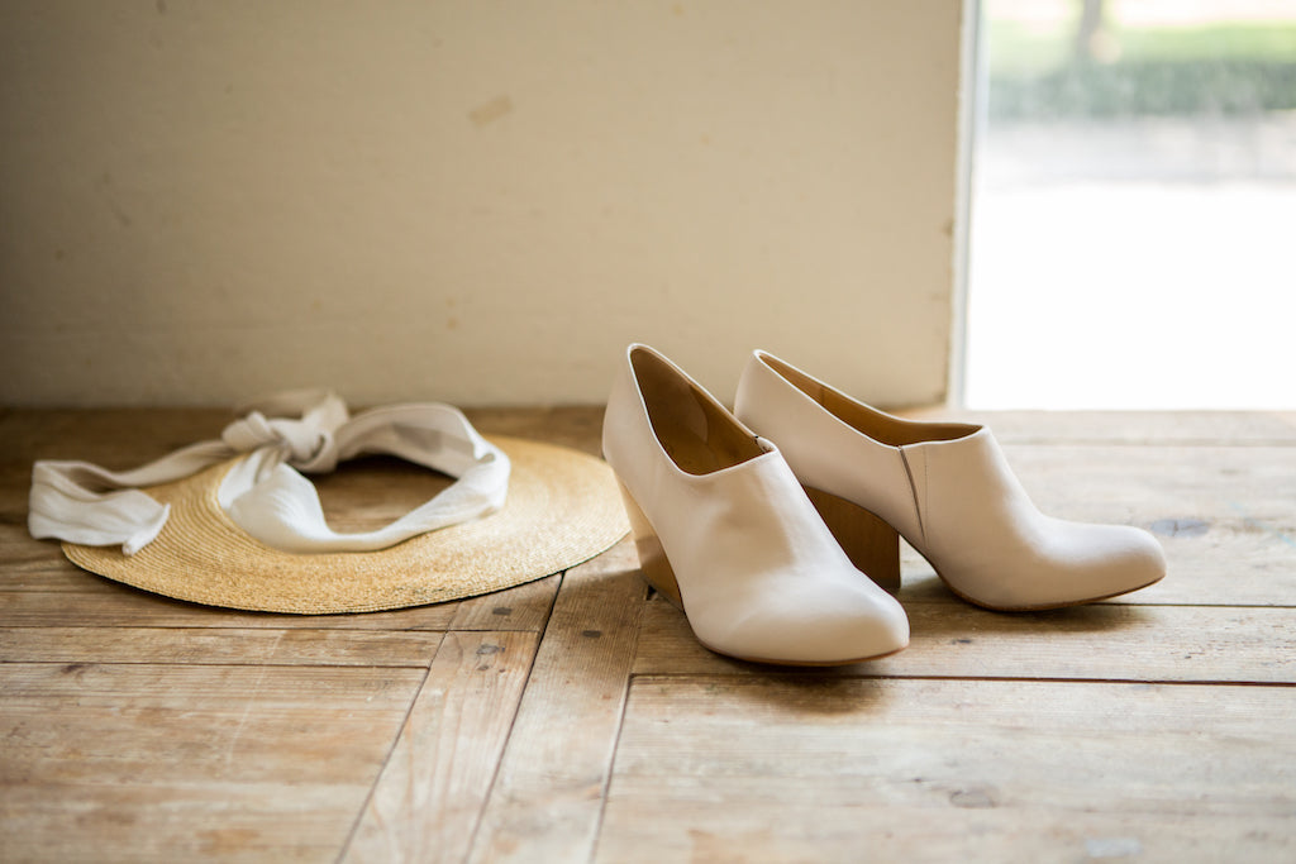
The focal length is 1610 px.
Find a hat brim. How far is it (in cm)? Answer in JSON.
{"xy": [390, 577], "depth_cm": 85.1}
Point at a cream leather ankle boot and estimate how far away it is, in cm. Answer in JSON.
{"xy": [940, 495], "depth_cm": 77.7}
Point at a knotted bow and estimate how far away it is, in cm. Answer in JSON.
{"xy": [276, 476], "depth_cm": 94.4}
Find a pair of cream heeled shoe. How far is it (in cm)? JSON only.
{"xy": [832, 516], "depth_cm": 82.2}
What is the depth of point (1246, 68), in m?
1.15
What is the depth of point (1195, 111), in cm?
115.7
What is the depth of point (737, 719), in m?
0.72
